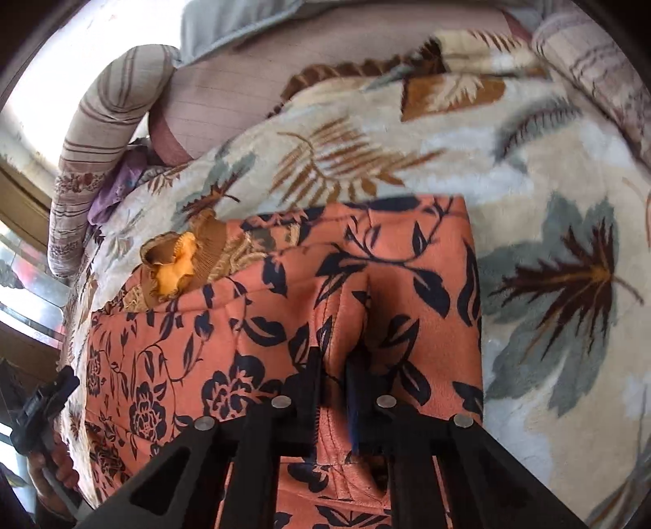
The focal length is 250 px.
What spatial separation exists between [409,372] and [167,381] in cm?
18.9

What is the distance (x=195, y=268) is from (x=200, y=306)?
0.045 metres

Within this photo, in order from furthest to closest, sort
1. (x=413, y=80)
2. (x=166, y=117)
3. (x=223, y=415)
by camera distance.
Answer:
(x=166, y=117) > (x=413, y=80) > (x=223, y=415)

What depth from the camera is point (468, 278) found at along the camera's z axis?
0.115m

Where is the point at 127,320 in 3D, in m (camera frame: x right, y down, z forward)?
(-0.231, 0.039, 0.216)

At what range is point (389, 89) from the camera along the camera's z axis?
226 millimetres

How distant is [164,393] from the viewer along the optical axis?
0.165 metres

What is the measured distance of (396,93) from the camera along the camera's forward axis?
0.222 m

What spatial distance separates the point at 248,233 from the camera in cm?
19.3

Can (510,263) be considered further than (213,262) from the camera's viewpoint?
No

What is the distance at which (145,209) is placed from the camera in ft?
1.214

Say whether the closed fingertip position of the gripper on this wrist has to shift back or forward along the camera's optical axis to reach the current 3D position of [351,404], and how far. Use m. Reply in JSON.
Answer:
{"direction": "back", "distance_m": 0.049}

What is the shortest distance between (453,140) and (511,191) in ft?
0.253

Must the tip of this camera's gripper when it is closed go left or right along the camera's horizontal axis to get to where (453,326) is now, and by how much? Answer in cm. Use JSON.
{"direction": "right", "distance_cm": 5.8}

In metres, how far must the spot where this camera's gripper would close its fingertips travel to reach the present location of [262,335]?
0.044

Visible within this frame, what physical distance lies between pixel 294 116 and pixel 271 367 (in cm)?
30.8

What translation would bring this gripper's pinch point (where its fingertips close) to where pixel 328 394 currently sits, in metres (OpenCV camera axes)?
(-0.002, 0.009, -0.031)

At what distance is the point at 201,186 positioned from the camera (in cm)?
30.6

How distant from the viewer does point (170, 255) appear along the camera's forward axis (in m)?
0.233

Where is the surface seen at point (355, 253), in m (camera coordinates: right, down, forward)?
(0.016, -0.020, 0.152)

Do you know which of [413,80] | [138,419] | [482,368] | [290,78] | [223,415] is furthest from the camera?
[290,78]

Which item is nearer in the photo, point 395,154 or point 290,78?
point 395,154

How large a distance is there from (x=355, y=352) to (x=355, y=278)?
4.0 cm

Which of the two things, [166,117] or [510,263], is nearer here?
[510,263]

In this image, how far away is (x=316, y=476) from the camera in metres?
0.103

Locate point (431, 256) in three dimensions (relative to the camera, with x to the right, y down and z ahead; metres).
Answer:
(0.055, -0.016, 0.127)

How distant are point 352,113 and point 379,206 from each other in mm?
166
